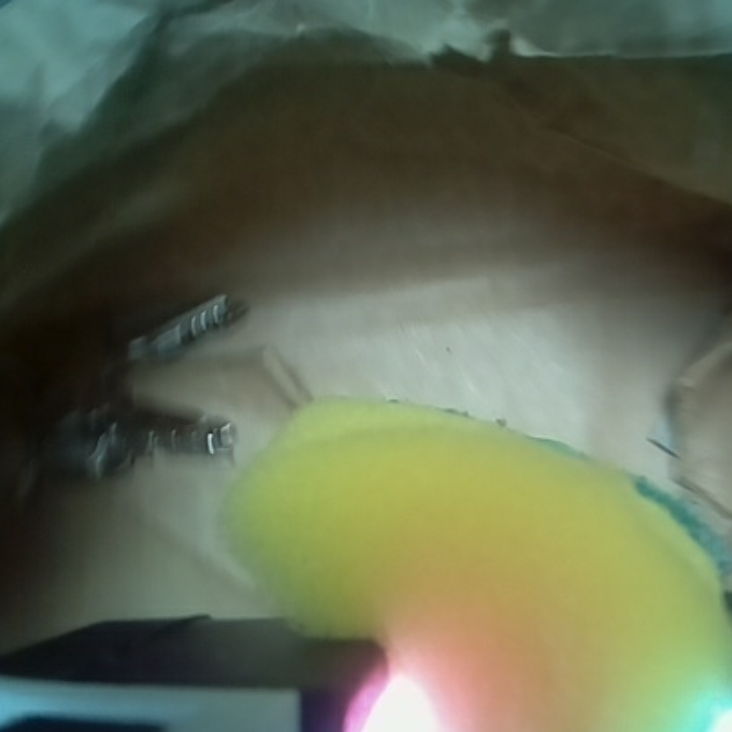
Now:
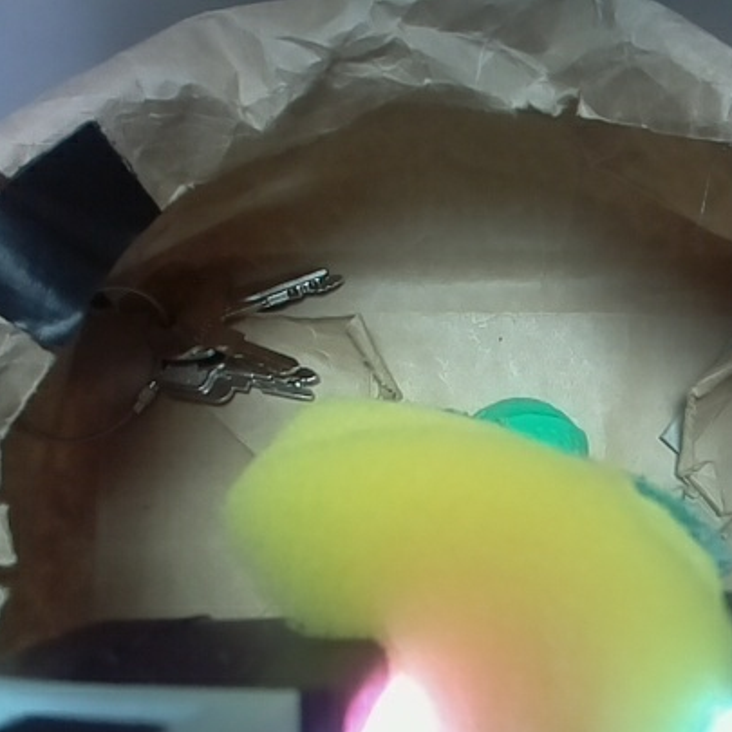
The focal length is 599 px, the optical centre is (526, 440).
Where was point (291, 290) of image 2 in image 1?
[186, 323]
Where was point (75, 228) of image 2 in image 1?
out of view
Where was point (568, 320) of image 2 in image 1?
[526, 318]
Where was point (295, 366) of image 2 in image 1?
[203, 415]
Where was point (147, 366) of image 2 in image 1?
[21, 443]
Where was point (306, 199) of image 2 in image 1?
[183, 213]
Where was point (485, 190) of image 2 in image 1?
[405, 175]
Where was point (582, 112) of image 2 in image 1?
[519, 49]
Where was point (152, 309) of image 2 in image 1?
[16, 377]
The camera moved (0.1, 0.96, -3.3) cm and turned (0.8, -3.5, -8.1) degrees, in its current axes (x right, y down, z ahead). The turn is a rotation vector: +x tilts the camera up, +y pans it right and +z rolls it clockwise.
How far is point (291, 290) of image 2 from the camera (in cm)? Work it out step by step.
In image 1: (186, 323)
Lens distortion: too large to triangulate
Depth ≈ 19.6 cm
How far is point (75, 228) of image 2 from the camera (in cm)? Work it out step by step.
In image 1: out of view, so can't triangulate
Depth ≈ 10.7 cm
